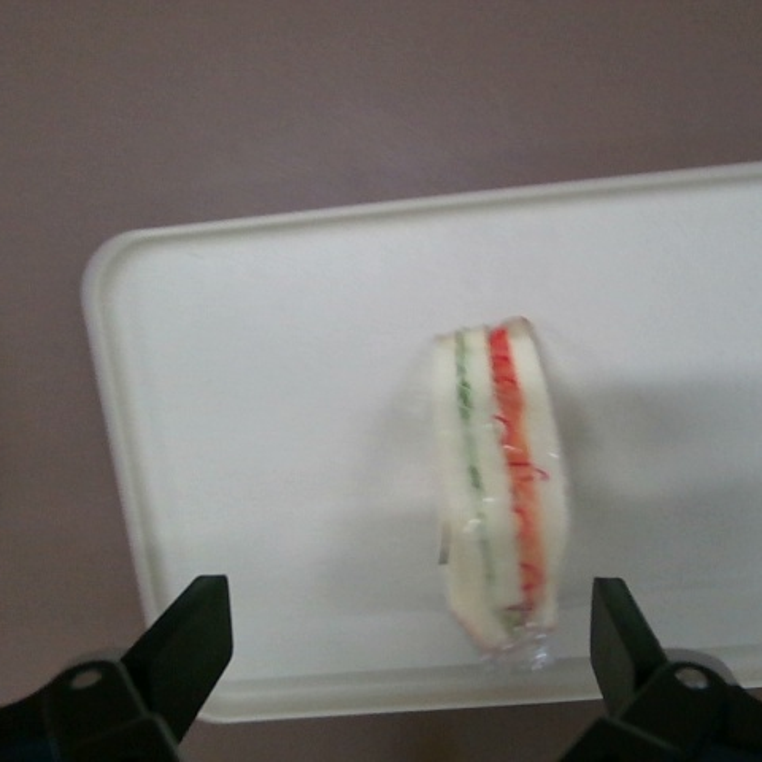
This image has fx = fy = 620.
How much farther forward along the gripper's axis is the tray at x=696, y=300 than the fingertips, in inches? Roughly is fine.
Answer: 6 inches ahead.
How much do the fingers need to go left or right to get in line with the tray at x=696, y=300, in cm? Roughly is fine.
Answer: I'd say 13 centimeters right.
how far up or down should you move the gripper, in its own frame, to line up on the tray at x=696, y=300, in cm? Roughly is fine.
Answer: Move 7 centimeters up.
